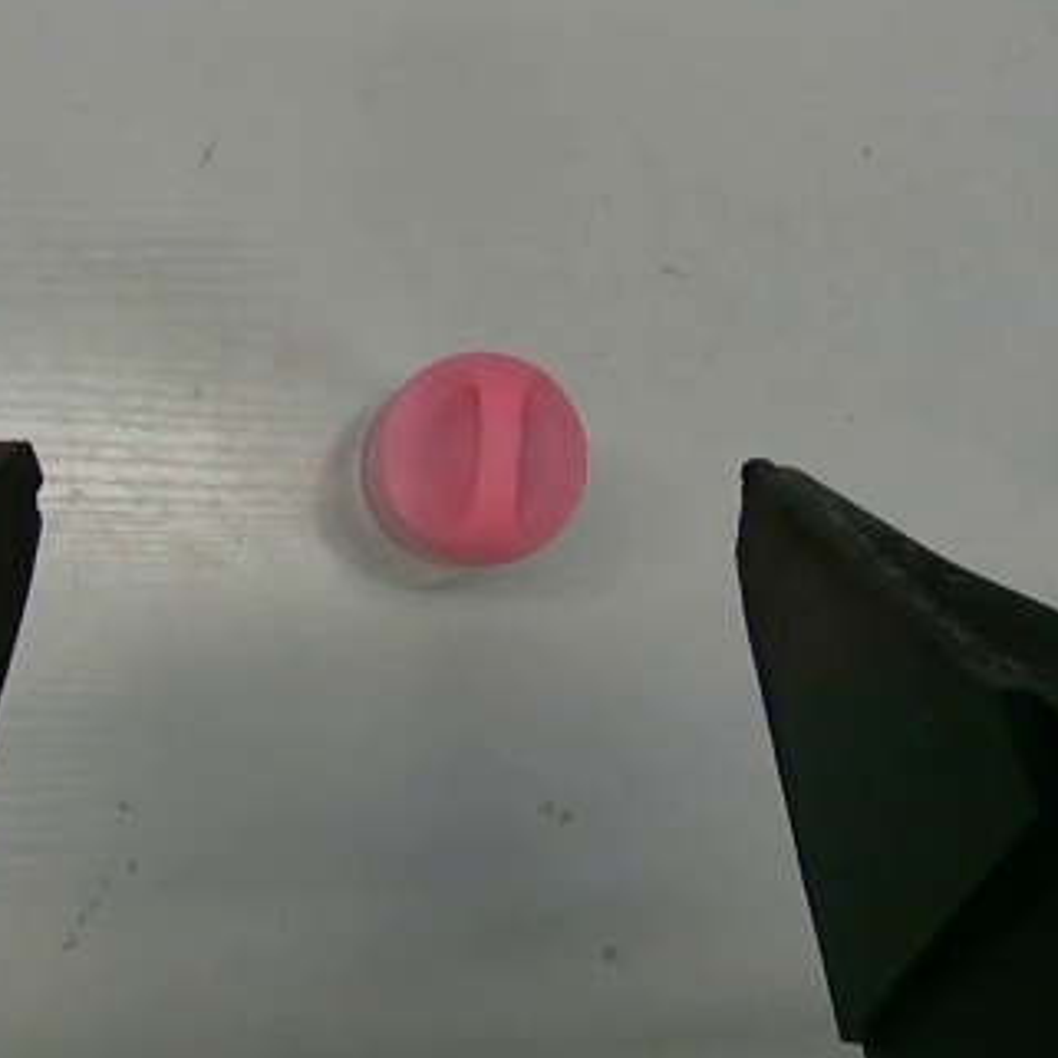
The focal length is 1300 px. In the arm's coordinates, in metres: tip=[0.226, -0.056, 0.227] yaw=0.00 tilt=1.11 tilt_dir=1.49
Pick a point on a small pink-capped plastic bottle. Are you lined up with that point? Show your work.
Small pink-capped plastic bottle: pixel (466, 472)
Spot straight below the gripper: (289, 564)
Gap right in the image ~ 0.027 m
Gap up in the image ~ 0.012 m
Image right, in the arm's axes = (cos(yaw), sin(yaw)) = (cos(0.00), sin(0.00)) = (1.000, 0.000)
Image up, in the arm's axes = (-sin(yaw), cos(yaw)) = (0.000, 1.000)
Move = gap right * image right + gap up * image up = 0.027 * (1.000, 0.000) + 0.012 * (0.000, 1.000) = (0.027, 0.012) m
Goal = tip + move = (0.226, -0.056) + (0.027, 0.012) = (0.253, -0.044) m
Distance to move = sqrt(0.027**2 + 0.012**2) = 0.030 m
Lined up (within 0.02 m)? 0.030 >= 0.02, so no
